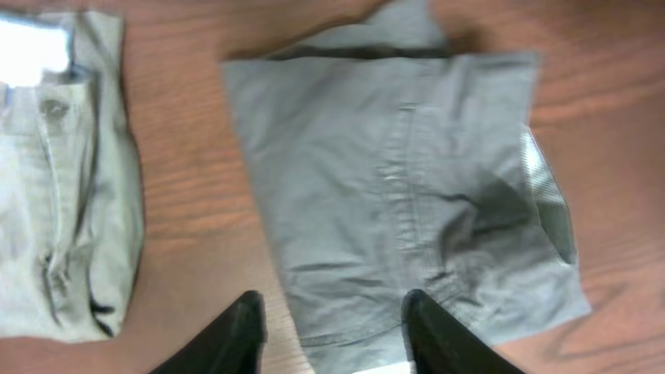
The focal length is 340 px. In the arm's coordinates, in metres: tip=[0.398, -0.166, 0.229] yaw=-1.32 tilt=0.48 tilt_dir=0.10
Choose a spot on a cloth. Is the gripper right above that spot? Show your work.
Cloth: pixel (409, 198)
Where the gripper would land: (315, 225)
Offset right in the picture ~ 0.094 m
Offset up in the picture ~ 0.027 m
Picture right, in the arm's axes = (cos(yaw), sin(yaw)) = (cos(-1.32), sin(-1.32)) = (0.248, -0.969)
Picture up, in the arm's axes = (-sin(yaw), cos(yaw)) = (0.969, 0.248)
Move = offset right * picture right + offset up * picture up = 0.094 * (0.248, -0.969) + 0.027 * (0.969, 0.248) = (0.049, -0.084) m
New position = tip + move = (0.398, -0.166) + (0.049, -0.084) = (0.447, -0.250) m
Length of the move = sqrt(0.049**2 + (-0.084)**2) = 0.097 m
Lined up (within 0.02 m)? 0.097 >= 0.02, so no
